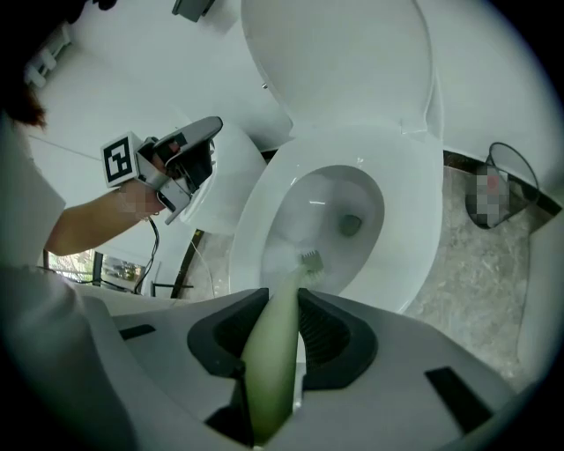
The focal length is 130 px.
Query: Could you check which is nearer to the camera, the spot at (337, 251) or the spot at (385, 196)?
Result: The spot at (385, 196)
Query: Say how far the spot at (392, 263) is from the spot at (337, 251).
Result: 25.4 cm
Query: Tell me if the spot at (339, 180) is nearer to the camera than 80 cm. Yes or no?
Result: Yes
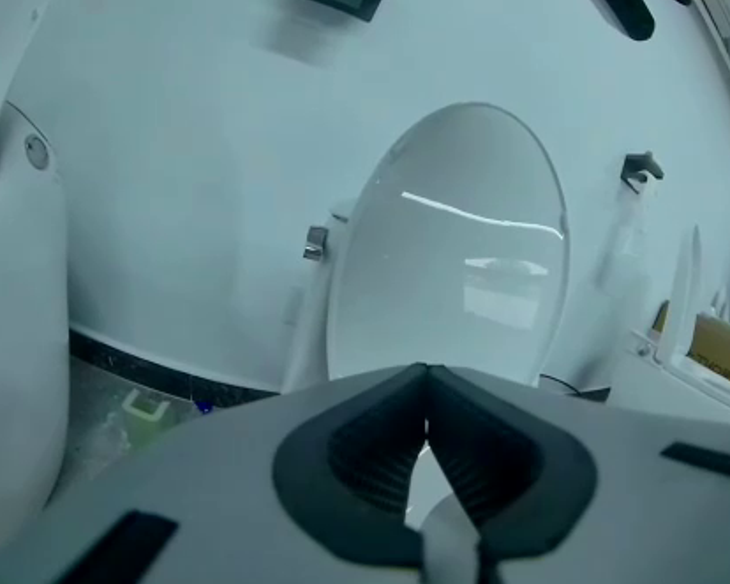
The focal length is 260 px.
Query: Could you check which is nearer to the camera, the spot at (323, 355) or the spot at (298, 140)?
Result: The spot at (323, 355)
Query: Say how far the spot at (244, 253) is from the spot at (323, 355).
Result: 36.5 cm
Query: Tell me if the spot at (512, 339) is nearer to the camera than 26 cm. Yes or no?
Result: No
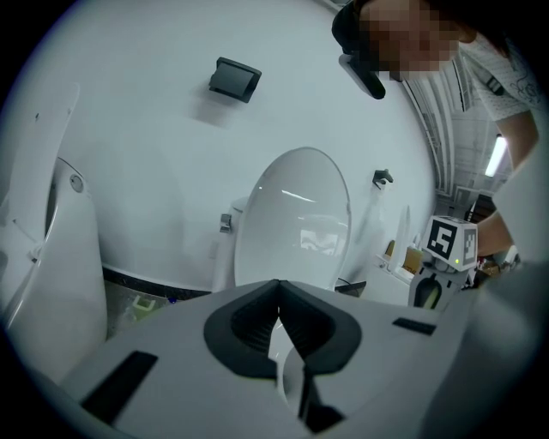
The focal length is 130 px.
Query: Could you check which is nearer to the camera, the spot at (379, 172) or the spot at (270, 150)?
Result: The spot at (270, 150)
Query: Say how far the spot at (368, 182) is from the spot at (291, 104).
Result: 74.3 cm
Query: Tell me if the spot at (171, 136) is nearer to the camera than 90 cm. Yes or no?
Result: Yes
